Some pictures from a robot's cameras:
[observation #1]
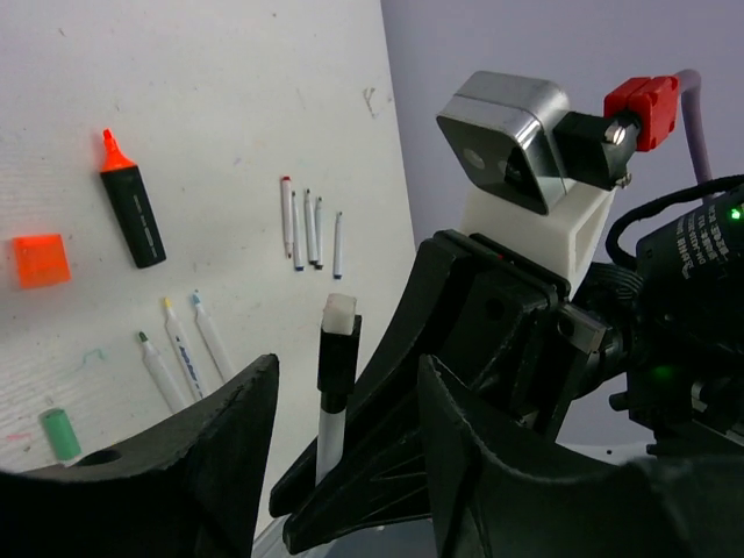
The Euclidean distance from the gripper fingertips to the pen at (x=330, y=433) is 2.7 cm.
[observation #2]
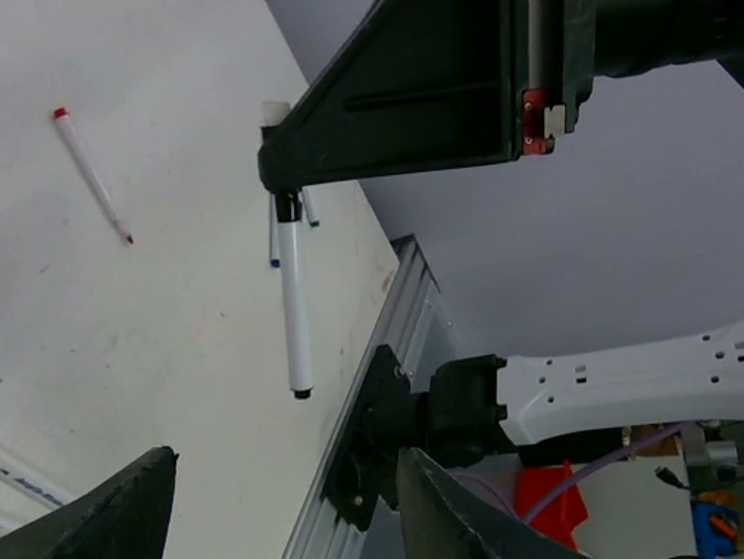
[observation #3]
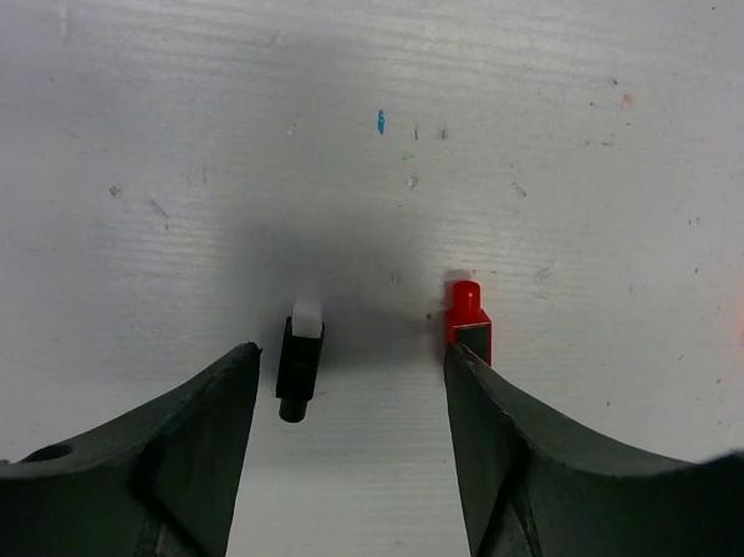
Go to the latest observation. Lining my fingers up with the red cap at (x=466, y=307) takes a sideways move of 3.4 cm to the right.
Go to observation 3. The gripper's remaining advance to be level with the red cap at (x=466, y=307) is 1.5 cm.
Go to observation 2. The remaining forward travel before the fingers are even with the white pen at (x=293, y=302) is 6.6 cm.
